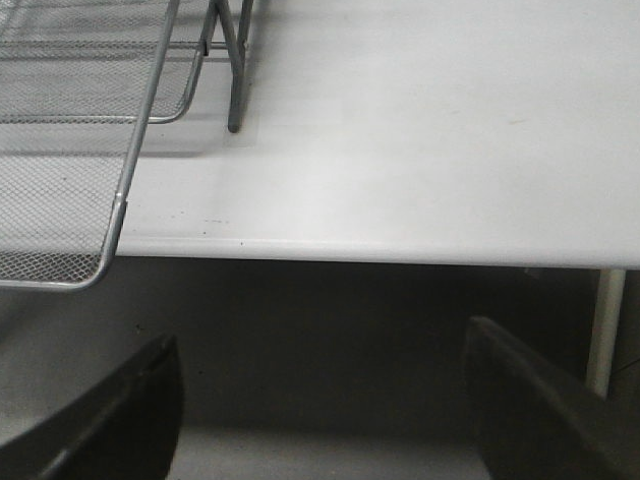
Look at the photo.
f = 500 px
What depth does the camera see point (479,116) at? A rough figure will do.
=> 17 inches or so.
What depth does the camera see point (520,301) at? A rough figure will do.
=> 37 inches or so.
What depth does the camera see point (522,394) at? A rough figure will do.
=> 3 inches or so.
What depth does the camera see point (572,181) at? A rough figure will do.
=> 16 inches or so.
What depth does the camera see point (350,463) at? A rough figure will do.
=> 36 inches or so.
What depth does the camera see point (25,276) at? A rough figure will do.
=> 13 inches or so.
